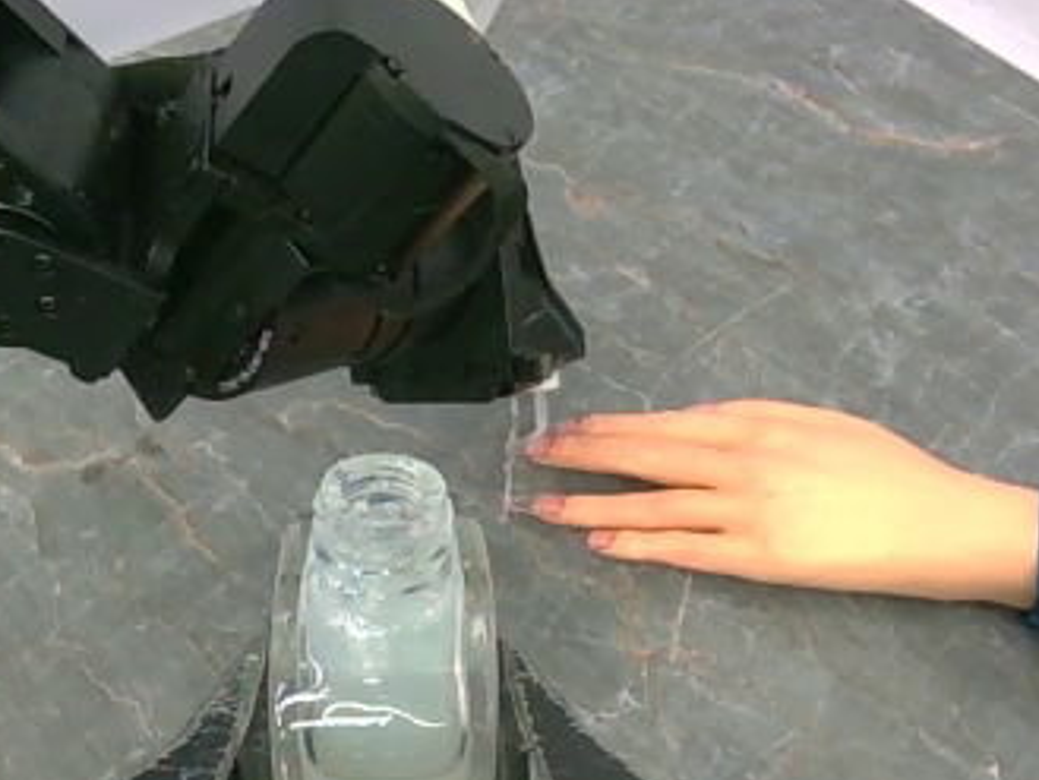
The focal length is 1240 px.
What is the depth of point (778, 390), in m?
0.539
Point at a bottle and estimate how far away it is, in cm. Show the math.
Position in the image: (383, 658)
Edge pixels: (270, 699), (494, 699)
Span in the image = 494 - 270 = 224 px
True span ≈ 2.1 cm
Depth = focal length × true span / span in the image = 1240 × 2.1 / 224 = 11.6 cm
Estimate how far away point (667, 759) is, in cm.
43.6
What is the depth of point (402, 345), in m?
0.388
